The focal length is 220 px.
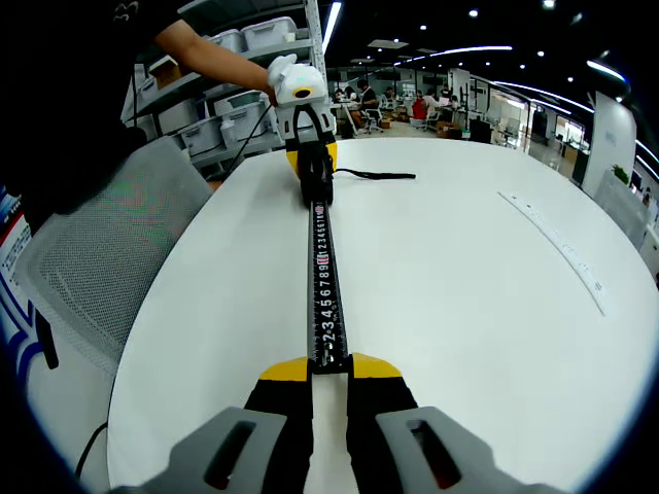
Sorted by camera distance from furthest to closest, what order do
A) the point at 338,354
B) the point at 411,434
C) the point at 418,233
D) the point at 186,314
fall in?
the point at 418,233 > the point at 186,314 > the point at 338,354 > the point at 411,434

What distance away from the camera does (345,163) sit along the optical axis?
1.484 ft

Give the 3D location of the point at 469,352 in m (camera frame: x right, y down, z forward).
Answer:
(0.103, 0.074, 0.132)

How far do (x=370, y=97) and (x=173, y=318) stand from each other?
17.109 feet

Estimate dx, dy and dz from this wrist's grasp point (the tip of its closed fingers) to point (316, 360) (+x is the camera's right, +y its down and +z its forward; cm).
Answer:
(-1.5, 0.5, 0.2)

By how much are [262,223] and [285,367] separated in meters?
0.240

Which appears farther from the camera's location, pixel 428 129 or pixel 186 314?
pixel 428 129

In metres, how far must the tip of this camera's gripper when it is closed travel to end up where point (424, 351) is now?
0.066

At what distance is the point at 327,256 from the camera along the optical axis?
20.5cm

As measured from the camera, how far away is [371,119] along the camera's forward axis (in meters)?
3.950

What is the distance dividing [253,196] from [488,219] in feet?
1.288

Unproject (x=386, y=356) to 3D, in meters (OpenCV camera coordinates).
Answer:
(0.038, 0.072, 0.142)

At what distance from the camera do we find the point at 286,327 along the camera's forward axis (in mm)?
169

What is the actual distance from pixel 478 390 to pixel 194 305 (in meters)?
0.266

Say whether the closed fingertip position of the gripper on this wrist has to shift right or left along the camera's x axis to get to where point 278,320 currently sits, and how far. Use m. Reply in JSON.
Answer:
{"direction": "left", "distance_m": 0.050}

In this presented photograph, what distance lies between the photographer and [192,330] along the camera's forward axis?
0.168 metres

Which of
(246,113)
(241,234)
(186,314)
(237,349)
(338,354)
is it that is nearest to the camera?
(338,354)

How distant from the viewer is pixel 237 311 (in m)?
0.184

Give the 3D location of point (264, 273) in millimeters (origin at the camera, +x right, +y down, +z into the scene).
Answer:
(-72, 18, 218)

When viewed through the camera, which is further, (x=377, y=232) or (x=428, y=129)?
(x=428, y=129)

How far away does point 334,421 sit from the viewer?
11.0 cm

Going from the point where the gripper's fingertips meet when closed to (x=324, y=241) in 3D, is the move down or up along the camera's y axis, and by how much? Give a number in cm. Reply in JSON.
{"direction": "up", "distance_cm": 7.7}

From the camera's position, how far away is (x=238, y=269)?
227 millimetres

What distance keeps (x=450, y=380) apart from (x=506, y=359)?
0.055 metres

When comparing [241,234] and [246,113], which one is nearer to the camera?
[241,234]

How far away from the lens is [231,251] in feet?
0.831

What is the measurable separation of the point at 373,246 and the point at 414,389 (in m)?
0.152
